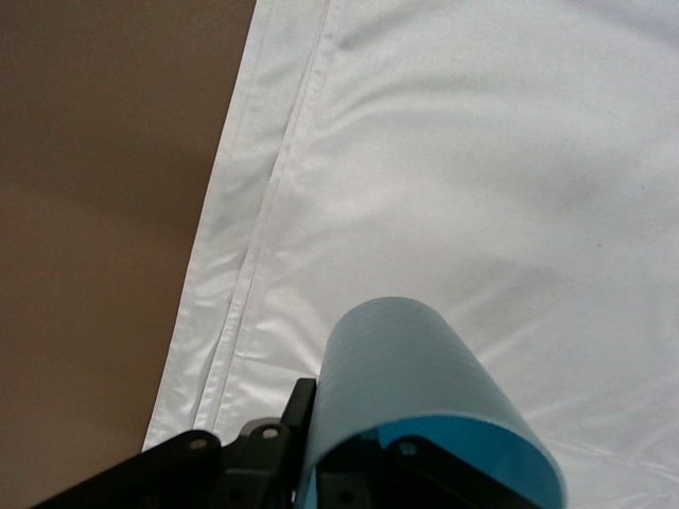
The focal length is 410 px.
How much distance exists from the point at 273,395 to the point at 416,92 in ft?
0.910

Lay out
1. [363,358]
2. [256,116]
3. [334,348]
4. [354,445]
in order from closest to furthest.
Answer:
[354,445] → [363,358] → [334,348] → [256,116]

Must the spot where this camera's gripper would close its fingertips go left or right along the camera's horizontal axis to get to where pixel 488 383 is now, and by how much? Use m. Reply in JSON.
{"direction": "right", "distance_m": 0.058}

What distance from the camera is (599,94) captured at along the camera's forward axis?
262 mm

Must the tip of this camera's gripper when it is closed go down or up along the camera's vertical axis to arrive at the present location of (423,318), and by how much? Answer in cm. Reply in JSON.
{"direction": "up", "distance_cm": 3.7}

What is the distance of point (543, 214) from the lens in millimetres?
294

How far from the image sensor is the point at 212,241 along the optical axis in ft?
1.037

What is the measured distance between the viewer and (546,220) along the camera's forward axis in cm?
29.6

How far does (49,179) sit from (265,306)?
0.188 m

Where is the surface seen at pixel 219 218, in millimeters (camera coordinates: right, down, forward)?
(-93, -30, 309)

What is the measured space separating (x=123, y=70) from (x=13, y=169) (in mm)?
120

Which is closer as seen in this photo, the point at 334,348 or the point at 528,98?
the point at 334,348

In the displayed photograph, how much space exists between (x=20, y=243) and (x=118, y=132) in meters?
0.133

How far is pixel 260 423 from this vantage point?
12.8 cm

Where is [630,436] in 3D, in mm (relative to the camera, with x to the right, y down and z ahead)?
(262, 161, 370)

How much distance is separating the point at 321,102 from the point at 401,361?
0.197 m

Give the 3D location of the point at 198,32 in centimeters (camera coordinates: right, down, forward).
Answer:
(-9.2, -14.5, 26.1)

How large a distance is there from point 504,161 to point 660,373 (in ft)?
0.765

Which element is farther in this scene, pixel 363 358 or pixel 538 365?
pixel 538 365

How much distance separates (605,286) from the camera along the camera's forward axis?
1.029 feet

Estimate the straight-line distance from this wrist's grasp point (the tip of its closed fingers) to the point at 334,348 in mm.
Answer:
27

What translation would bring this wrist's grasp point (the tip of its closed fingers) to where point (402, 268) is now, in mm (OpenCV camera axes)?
(56, -55, 152)

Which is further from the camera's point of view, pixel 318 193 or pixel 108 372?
pixel 108 372

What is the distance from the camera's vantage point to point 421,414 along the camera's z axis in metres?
0.107

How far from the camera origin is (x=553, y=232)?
0.981 feet

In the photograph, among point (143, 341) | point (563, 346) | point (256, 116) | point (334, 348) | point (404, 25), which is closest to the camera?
point (334, 348)

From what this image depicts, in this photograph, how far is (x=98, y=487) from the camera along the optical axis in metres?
0.093
